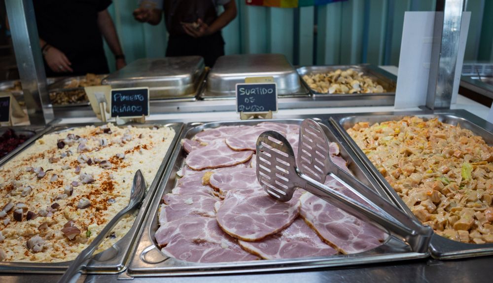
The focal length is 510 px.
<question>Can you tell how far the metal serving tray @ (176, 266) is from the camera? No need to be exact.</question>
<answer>The camera is 57 centimetres from the metal serving tray @ (176, 266).</answer>
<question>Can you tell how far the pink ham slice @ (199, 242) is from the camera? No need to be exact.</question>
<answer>The camera is 63 centimetres from the pink ham slice @ (199, 242).</answer>
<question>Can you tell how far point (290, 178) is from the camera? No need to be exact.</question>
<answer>The camera is 65 centimetres from point (290, 178).</answer>
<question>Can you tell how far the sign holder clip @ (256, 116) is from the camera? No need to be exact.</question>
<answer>The camera is 98 centimetres from the sign holder clip @ (256, 116).</answer>
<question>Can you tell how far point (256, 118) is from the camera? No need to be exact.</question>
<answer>The camera is 98 centimetres from point (256, 118).</answer>
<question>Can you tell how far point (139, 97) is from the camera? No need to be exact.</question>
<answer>The camera is 96 centimetres from point (139, 97).</answer>
